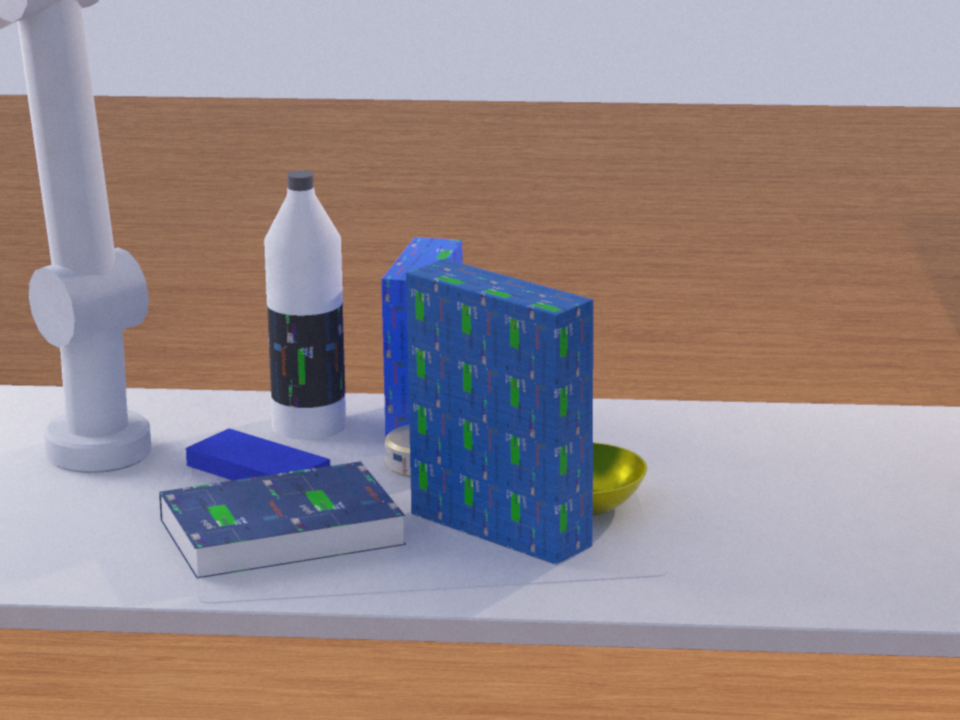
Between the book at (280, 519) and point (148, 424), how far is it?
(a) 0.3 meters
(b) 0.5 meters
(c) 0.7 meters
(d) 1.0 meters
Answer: a
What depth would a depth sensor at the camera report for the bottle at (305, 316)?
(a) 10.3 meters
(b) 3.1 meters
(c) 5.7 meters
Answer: b
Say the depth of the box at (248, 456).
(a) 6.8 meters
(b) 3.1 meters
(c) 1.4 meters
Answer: b
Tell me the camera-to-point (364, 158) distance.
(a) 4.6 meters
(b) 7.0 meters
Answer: b
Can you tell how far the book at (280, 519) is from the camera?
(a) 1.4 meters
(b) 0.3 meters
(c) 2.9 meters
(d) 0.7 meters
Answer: c
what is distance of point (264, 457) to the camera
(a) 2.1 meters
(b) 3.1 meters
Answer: b
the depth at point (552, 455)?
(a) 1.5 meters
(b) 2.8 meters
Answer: b
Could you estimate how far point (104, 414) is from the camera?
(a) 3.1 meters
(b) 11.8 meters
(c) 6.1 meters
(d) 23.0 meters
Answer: a
